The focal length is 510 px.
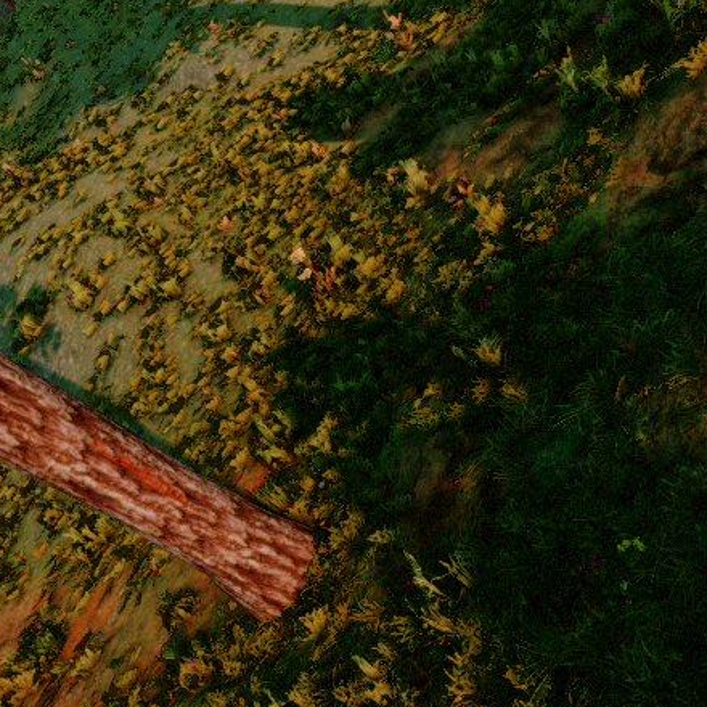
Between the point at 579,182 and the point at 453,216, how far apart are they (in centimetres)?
215

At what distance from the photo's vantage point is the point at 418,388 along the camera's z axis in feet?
15.8

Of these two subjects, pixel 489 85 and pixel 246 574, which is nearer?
pixel 246 574

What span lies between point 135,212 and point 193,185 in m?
1.46

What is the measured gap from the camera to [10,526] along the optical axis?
9.37 metres

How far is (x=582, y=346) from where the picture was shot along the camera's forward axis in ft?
10.5

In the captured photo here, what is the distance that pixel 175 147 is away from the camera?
13579mm

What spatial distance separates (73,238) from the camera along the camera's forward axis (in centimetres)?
1272

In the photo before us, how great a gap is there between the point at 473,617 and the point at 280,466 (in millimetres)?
3504

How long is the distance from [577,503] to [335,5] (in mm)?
15446

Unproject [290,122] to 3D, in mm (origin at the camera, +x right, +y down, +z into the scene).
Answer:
(-1356, -5057, 12023)

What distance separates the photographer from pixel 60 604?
6942 millimetres

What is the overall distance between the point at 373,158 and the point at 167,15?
1318 cm

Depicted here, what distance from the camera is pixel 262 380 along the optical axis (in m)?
7.21

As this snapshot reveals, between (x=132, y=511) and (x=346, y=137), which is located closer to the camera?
(x=132, y=511)

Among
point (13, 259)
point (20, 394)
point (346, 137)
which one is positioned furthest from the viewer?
point (13, 259)

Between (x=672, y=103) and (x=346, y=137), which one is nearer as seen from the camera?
(x=672, y=103)

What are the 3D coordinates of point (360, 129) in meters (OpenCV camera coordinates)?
(0.19, -4.42, 10.69)

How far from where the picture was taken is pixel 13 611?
295 inches

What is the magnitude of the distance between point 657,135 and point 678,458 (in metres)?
2.52

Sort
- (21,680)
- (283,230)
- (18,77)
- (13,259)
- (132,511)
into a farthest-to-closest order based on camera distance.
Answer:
(18,77)
(13,259)
(283,230)
(21,680)
(132,511)

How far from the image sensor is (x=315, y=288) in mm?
7427

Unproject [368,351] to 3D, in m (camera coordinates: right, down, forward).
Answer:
(0.19, 0.00, 5.76)
